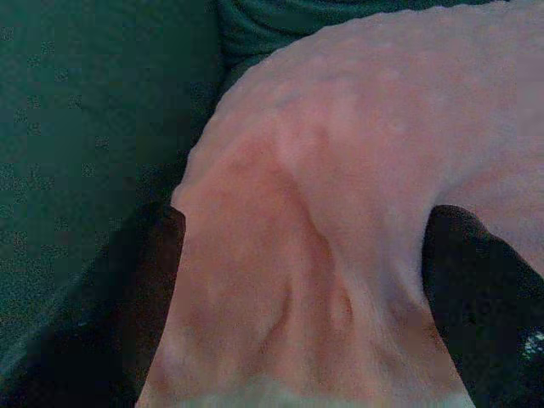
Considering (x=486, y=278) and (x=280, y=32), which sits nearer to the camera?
(x=486, y=278)

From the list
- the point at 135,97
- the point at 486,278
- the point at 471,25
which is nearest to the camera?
the point at 486,278

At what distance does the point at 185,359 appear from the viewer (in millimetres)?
103

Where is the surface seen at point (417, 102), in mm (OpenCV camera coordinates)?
(45, -32, 109)

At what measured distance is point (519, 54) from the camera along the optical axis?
132 mm

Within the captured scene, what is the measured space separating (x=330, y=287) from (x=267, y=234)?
2.6 cm

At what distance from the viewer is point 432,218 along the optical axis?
0.089 metres

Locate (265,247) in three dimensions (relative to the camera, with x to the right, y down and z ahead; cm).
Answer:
(-0.3, 1.4, 11.0)

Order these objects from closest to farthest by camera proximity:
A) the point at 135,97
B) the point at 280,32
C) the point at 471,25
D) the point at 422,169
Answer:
the point at 422,169, the point at 471,25, the point at 135,97, the point at 280,32

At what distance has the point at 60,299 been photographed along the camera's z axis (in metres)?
0.061

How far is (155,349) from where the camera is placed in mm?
85

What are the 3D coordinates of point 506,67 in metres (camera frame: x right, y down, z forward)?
(0.084, -0.049, 0.125)

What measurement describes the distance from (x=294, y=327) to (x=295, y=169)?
0.048m

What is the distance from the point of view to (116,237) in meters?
0.076

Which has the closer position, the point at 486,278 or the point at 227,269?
the point at 486,278

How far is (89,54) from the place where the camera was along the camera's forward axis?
0.686 feet

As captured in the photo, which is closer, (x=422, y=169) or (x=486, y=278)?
(x=486, y=278)

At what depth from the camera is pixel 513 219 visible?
0.097 m

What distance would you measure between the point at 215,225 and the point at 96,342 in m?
0.065

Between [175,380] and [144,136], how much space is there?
0.509 feet

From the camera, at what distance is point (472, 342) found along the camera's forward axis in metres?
0.072

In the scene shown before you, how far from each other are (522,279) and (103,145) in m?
0.191

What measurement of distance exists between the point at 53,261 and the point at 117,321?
0.107m
